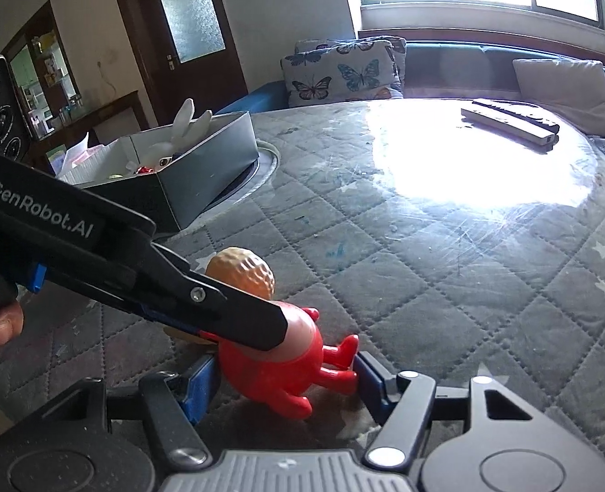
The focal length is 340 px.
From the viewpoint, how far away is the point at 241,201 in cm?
34.8

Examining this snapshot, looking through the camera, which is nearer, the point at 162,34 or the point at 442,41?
the point at 442,41

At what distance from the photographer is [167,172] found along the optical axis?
0.989 feet

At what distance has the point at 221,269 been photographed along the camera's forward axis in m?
0.191

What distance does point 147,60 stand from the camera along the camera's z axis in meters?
2.169

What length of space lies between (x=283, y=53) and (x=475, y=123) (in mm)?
1814

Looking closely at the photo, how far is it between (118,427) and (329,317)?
144 millimetres

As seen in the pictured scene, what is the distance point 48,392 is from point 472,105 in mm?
644

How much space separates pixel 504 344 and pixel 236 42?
2.314 metres

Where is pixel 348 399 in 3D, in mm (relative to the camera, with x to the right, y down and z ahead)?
(23, 75, 152)

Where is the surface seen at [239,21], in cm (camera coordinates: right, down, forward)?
(-38.5, -146.9, 180.8)

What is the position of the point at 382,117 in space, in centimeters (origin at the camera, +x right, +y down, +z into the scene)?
(13.0, -21.1, 51.0)

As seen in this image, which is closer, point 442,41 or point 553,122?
point 553,122

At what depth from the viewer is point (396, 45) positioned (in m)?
1.483

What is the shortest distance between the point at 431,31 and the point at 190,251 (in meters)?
2.243

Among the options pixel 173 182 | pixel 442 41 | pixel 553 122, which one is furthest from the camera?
pixel 442 41

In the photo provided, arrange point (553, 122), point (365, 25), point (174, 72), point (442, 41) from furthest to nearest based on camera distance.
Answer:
point (174, 72), point (365, 25), point (442, 41), point (553, 122)

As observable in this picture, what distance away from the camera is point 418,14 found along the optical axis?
1.916 metres

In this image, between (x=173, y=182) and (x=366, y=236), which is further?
(x=173, y=182)

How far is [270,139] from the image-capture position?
0.509 meters

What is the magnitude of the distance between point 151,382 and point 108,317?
197mm

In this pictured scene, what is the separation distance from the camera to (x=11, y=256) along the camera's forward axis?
92 mm

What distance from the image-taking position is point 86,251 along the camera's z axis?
0.073 metres
